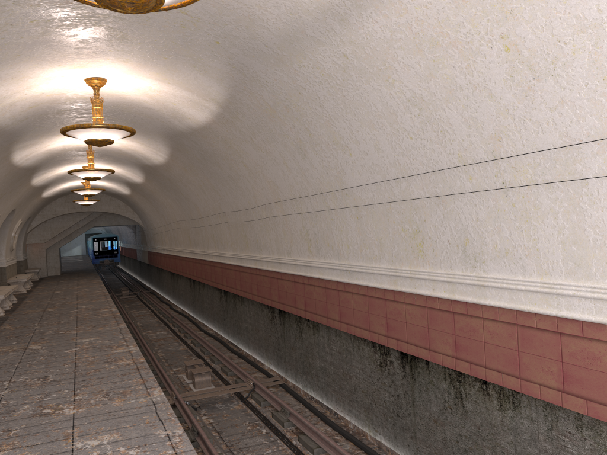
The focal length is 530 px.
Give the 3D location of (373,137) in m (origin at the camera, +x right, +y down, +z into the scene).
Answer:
(0.71, -0.93, 5.39)

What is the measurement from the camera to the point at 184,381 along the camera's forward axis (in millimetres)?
10249

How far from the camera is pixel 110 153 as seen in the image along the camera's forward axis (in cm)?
1380

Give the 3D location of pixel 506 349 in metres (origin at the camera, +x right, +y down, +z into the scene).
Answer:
(1.69, 1.02, 4.38)

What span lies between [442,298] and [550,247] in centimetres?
144

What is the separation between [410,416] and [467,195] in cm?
278

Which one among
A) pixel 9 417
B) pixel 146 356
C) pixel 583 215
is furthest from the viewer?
pixel 146 356

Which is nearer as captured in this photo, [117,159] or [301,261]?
[301,261]

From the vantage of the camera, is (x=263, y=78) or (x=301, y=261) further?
(x=301, y=261)

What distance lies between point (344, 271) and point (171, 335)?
31.0 feet

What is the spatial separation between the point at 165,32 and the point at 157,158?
7.31 metres

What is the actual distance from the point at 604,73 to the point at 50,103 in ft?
25.7

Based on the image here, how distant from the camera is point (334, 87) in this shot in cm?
532

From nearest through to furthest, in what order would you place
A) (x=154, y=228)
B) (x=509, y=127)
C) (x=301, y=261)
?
(x=509, y=127) → (x=301, y=261) → (x=154, y=228)

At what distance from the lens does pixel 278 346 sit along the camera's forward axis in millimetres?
9825

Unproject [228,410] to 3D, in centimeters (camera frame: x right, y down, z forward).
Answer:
(-120, 295, 844)

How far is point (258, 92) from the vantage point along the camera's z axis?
6.47m

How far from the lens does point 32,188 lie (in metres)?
16.6

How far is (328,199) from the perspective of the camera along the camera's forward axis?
22.8 feet

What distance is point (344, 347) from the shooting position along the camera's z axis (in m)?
7.33

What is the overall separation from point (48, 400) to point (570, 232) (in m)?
5.45

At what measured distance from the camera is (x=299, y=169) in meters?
7.31

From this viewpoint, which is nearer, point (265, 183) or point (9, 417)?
point (9, 417)
